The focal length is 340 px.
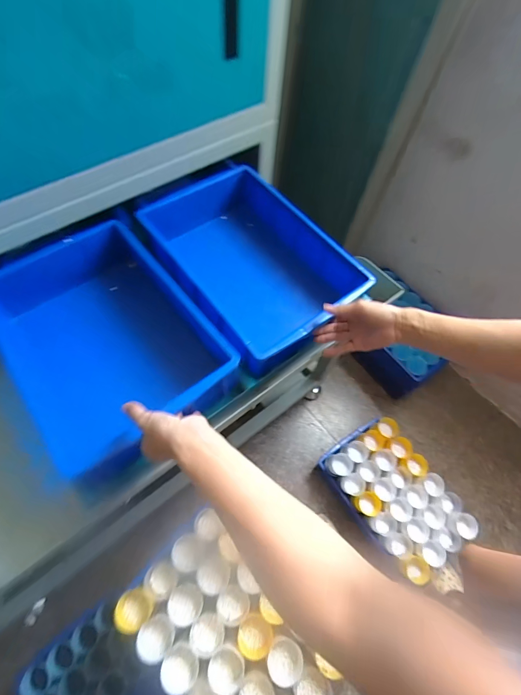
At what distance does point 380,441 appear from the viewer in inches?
41.04

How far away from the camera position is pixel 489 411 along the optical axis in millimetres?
1224

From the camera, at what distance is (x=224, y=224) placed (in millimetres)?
783

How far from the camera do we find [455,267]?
112.4cm

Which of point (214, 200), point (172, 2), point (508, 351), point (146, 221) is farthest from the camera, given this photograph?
point (214, 200)

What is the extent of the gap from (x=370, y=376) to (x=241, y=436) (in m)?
0.539

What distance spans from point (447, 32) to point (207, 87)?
448mm

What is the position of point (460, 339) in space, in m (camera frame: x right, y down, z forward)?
(0.262, -0.011, 0.445)

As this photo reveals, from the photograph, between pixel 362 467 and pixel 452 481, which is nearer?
pixel 362 467

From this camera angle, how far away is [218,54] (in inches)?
22.20

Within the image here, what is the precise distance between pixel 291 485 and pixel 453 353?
0.809 metres

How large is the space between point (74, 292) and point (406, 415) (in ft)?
3.648

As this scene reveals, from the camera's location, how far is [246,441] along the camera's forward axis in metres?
1.138

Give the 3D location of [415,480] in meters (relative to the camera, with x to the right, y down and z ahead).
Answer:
(0.449, 0.386, 0.990)

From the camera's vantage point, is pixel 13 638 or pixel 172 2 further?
pixel 13 638

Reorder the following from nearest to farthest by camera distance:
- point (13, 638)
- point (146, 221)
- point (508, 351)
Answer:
point (508, 351)
point (146, 221)
point (13, 638)

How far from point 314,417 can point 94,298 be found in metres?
0.834

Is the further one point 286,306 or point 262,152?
point 262,152

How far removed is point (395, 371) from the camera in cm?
128.2

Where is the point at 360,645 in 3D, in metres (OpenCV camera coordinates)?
(0.061, 0.182, 0.208)

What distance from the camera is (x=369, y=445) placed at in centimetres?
103.4

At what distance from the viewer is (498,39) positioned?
0.698 metres

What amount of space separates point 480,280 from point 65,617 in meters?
1.612
